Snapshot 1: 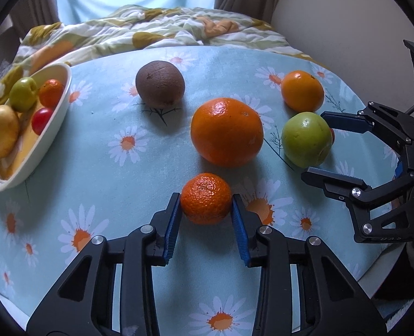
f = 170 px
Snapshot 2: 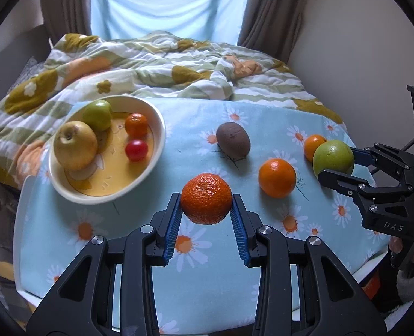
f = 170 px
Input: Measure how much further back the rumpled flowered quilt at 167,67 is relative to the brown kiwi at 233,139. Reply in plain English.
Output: About 37.4 centimeters.
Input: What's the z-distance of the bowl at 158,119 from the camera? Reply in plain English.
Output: Approximately 23.6 centimeters.
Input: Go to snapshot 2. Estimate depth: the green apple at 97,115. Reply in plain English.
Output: Its depth is about 21.0 centimeters.
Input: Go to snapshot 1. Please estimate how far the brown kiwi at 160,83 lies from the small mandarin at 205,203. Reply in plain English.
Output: Approximately 11.2 centimeters.
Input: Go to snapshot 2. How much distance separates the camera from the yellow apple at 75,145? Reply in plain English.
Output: 16.8 centimeters.
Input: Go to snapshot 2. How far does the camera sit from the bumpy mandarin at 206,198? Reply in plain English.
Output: Approximately 10.3 centimeters.
